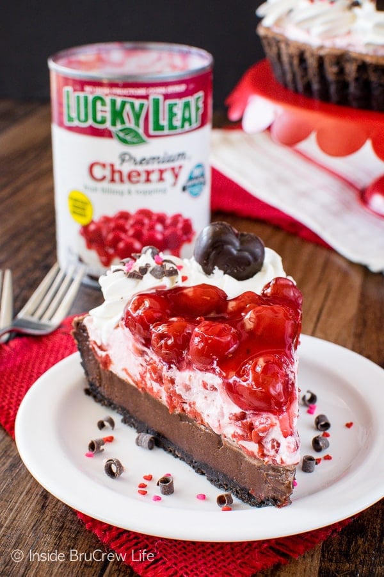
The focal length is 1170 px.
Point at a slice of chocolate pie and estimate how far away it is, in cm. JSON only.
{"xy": [204, 359], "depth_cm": 43.7}
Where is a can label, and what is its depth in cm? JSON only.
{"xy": [129, 167], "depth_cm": 57.1}
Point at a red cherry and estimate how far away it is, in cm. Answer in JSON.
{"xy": [264, 384], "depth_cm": 42.1}
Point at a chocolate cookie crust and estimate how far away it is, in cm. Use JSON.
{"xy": [185, 436], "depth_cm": 46.5}
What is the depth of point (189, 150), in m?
0.580
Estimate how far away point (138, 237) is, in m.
0.586
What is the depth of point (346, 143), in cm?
58.0
